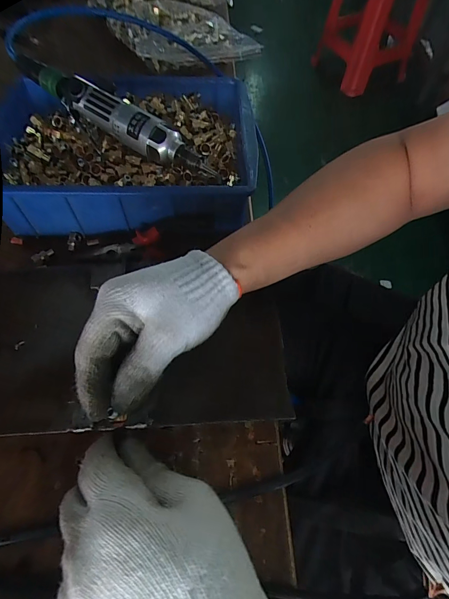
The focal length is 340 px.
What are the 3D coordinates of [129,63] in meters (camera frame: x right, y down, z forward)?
(-0.157, -0.388, 0.558)

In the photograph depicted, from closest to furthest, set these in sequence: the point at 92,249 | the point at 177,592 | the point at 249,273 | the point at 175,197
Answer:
1. the point at 177,592
2. the point at 249,273
3. the point at 175,197
4. the point at 92,249

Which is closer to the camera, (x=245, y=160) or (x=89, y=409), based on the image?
(x=89, y=409)

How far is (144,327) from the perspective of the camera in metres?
0.244

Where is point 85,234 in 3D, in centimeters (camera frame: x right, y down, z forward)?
(-16.3, -7.6, 39.8)

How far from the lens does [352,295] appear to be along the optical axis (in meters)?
0.470

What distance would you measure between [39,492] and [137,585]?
169 millimetres

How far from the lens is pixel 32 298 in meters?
0.346

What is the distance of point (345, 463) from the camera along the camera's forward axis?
0.441 m

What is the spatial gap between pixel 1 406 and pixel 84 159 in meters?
0.268

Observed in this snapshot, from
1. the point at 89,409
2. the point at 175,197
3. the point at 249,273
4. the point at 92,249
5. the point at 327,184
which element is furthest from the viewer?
the point at 92,249

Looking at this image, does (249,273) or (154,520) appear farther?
(249,273)

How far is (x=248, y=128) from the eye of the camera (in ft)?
1.271

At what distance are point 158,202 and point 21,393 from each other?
222 mm

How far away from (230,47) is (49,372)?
1.791ft

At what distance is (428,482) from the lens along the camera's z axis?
29.2 centimetres

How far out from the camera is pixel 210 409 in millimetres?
305

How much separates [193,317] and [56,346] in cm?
16.4

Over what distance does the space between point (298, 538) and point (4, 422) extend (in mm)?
364

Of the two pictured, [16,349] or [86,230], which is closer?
[16,349]

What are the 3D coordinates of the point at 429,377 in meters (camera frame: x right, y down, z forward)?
(0.184, 0.071, 0.306)

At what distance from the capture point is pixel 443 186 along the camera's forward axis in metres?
0.302

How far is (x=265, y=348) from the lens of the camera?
1.107ft
